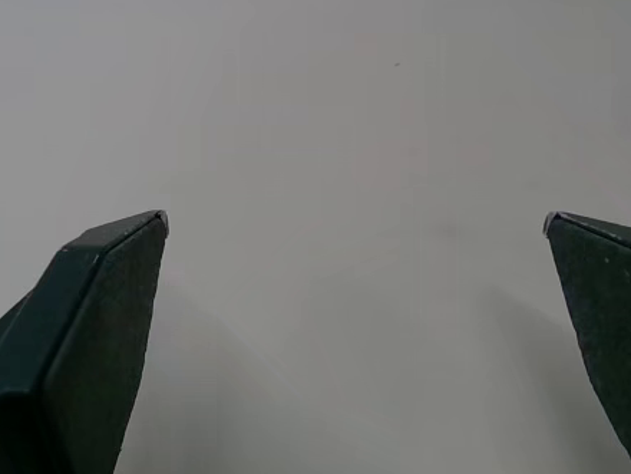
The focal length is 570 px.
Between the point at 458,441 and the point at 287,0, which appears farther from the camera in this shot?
the point at 287,0

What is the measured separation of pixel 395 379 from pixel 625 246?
5.1cm

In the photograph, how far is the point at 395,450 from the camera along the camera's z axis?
103mm

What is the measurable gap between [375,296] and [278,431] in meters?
0.036

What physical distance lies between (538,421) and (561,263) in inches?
1.12

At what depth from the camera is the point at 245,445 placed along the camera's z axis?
4.03 inches

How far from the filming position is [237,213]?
14.5cm

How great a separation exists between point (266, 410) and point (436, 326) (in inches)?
1.52

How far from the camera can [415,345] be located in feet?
0.384

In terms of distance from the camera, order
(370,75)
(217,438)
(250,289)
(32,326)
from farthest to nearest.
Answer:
1. (370,75)
2. (250,289)
3. (217,438)
4. (32,326)

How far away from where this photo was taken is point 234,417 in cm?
10.6

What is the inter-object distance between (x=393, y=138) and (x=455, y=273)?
56 mm

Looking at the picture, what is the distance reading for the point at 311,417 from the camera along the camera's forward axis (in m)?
0.107

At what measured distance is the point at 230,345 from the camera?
0.116 m

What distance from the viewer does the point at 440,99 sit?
186mm

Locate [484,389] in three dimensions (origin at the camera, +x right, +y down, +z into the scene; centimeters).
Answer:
(3.2, 2.9, 10.9)

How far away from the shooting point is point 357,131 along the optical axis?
0.172 m

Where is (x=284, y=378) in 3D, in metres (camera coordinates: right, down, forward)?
(-0.006, 0.027, 0.112)

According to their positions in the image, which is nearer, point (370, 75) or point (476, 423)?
point (476, 423)

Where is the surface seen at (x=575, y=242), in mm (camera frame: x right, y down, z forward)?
(42, 1, 93)

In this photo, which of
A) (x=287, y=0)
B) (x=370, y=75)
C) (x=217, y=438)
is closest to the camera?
(x=217, y=438)

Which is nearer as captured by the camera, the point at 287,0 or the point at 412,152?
the point at 412,152
